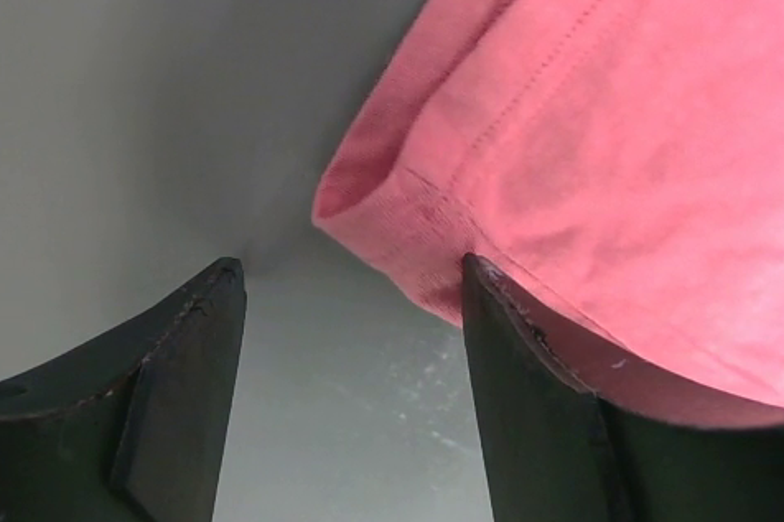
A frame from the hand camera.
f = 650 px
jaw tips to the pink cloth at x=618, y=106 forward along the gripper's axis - 1.1 inches.
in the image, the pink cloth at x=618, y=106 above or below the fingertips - Above.
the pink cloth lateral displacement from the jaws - 2.4 inches right.
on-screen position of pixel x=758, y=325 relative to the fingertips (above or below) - Below.
